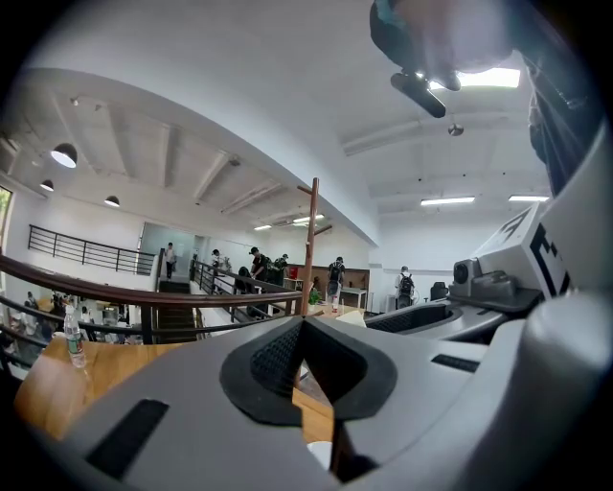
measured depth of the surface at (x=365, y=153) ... 2360 mm
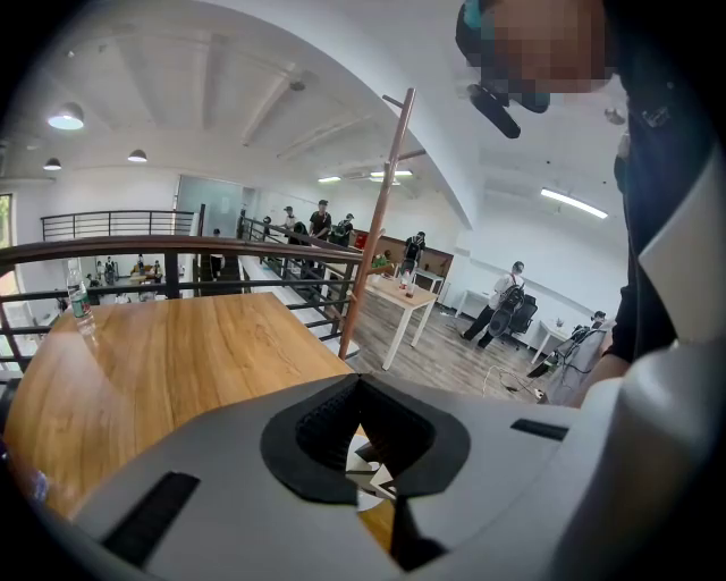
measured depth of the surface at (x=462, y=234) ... 3716 mm
